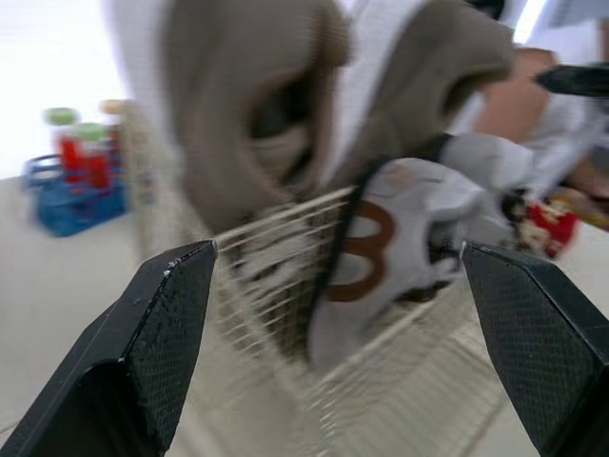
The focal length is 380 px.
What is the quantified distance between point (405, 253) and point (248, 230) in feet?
0.283

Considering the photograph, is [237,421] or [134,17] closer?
[134,17]

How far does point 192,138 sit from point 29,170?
1.355ft

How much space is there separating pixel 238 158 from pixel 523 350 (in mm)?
117

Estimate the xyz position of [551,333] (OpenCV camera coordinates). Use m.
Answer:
(0.043, 0.019, 0.067)

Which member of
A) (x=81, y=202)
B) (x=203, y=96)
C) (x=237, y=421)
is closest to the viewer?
(x=203, y=96)

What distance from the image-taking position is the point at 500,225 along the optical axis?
242 mm

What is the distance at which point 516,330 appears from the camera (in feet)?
0.252

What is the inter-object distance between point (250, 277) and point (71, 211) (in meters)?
0.330

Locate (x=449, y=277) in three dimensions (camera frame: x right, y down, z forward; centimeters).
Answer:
(8.6, 3.1, 23.0)

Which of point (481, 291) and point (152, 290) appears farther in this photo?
point (481, 291)

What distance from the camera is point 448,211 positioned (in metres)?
0.206

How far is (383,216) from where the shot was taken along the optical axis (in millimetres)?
212

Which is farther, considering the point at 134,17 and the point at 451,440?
the point at 451,440

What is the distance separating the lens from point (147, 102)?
0.538 ft

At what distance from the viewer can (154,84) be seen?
157 millimetres

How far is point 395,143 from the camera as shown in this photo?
0.266 metres

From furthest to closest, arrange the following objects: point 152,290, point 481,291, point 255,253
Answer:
point 255,253 > point 481,291 > point 152,290

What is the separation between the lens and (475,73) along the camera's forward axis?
253mm

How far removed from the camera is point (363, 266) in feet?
0.711

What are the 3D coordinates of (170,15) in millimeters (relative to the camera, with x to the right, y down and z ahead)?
(-52, -79, 138)

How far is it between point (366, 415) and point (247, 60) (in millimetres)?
292

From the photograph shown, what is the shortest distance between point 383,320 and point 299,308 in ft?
0.219
